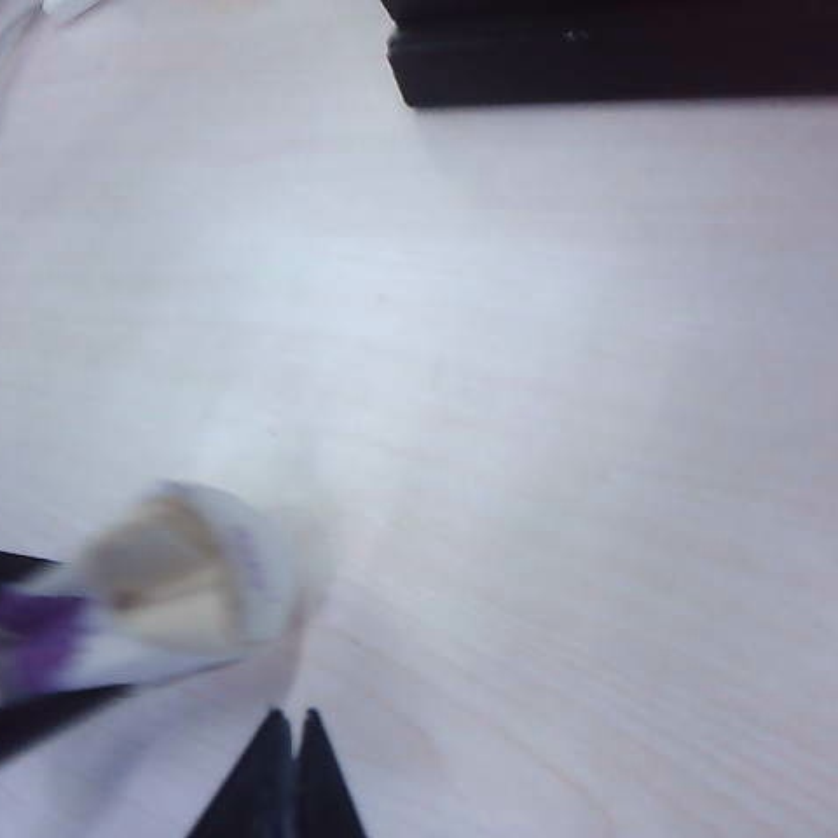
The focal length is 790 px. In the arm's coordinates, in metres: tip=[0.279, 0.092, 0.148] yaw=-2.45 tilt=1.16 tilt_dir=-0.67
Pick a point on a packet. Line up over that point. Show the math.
Packet: at (164, 596)
Going straight down, the gripper lands at: (559, 825)
Offset right in the picture ≈ -0.076 m
Offset up in the picture ≈ 0.045 m
Picture right, in the arm's axes = (cos(yaw), sin(yaw)) = (cos(-2.45), sin(-2.45)) = (-0.770, -0.638)
Picture up, in the arm's axes = (-sin(yaw), cos(yaw)) = (0.638, -0.770)
Move = offset right * picture right + offset up * picture up = -0.076 * (-0.770, -0.638) + 0.045 * (0.638, -0.770) = (0.087, 0.014) m
New position = tip + move = (0.279, 0.092) + (0.087, 0.014) = (0.366, 0.106) m
Length of the move = sqrt(0.087^2 + 0.014^2) = 0.088 m
Lined up before the move (within 0.02 m)? 0.088 >= 0.02, so no
